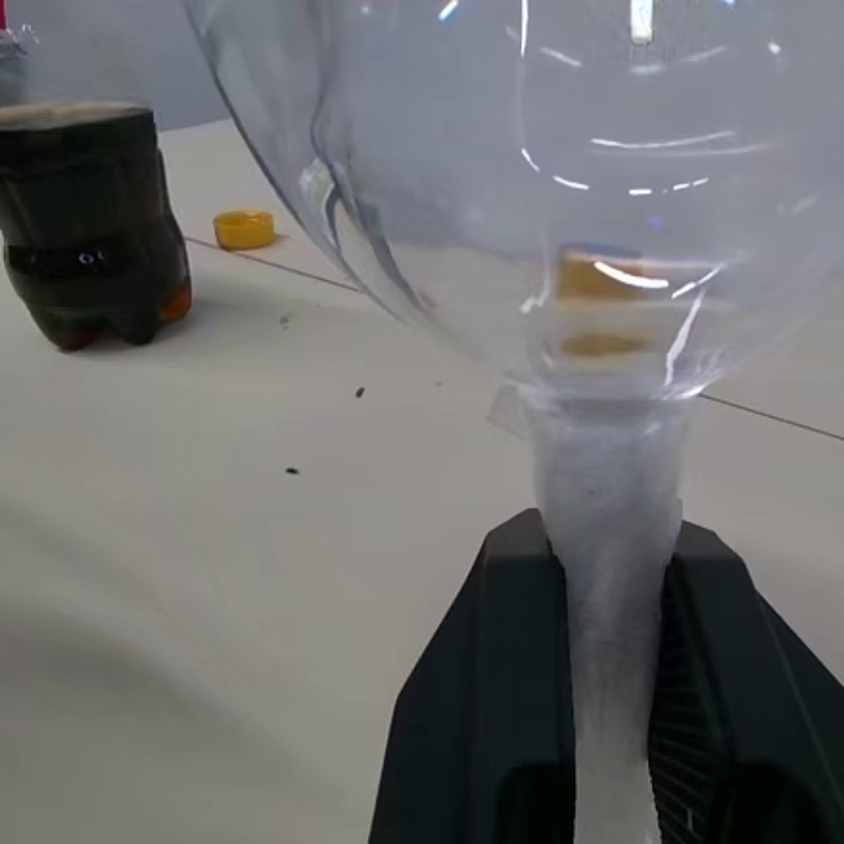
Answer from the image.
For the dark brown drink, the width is 61 mm.
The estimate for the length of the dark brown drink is 88 mm.
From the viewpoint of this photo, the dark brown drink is 271 mm away.
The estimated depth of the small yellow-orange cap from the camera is 387 mm.
